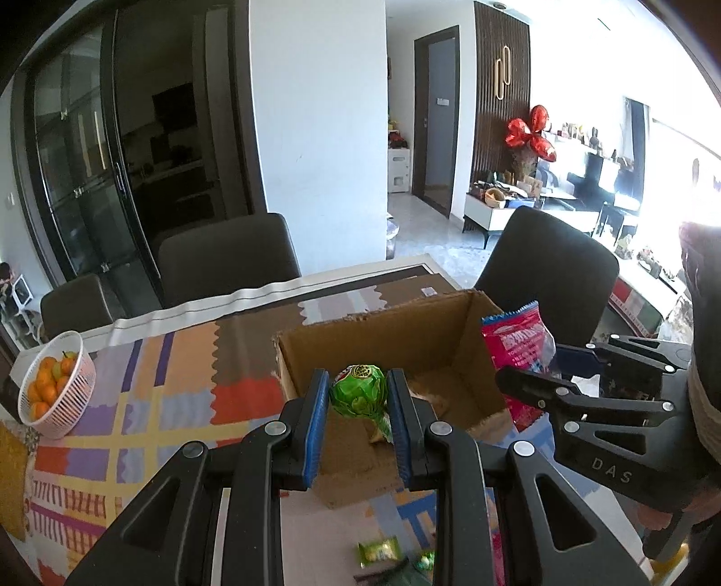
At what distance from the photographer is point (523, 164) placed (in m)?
1.996

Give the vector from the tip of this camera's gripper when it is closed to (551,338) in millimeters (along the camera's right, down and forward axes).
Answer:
(121, -15, 11)

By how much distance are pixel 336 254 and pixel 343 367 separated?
1204 mm

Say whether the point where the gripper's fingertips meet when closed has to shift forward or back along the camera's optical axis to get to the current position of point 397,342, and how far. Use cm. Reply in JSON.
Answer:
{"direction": "forward", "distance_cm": 18.3}

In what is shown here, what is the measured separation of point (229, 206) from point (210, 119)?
509 mm

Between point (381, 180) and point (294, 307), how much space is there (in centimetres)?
100.4

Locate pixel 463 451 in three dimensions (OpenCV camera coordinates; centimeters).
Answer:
(2.8, 3.8, 6.2)

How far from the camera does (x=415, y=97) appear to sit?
256.4 centimetres

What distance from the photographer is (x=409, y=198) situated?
3267mm

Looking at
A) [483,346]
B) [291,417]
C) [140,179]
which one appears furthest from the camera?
[140,179]

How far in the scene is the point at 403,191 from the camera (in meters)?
3.413

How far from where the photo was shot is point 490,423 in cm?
18.1

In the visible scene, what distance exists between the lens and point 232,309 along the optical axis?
20.74 inches

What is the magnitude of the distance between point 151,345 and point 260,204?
91.1 centimetres

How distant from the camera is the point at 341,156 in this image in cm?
114.1

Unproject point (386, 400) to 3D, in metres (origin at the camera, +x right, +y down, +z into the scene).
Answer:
(0.012, 0.039, 0.109)

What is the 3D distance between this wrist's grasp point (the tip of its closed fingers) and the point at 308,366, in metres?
0.173

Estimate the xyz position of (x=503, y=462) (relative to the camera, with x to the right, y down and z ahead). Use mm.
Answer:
(41, 44, 61)

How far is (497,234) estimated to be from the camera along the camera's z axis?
2150 mm

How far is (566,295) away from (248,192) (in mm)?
1323

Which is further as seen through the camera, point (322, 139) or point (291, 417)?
point (322, 139)

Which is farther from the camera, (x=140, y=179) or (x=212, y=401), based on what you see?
(x=140, y=179)

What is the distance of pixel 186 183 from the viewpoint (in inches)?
97.78

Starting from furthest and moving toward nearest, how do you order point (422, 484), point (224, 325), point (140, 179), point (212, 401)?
point (140, 179)
point (224, 325)
point (212, 401)
point (422, 484)

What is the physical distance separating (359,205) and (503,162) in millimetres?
1779

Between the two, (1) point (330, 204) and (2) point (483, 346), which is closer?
(2) point (483, 346)

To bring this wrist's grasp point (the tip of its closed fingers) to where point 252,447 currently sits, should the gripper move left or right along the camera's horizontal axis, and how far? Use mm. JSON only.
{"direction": "left", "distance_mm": 28}
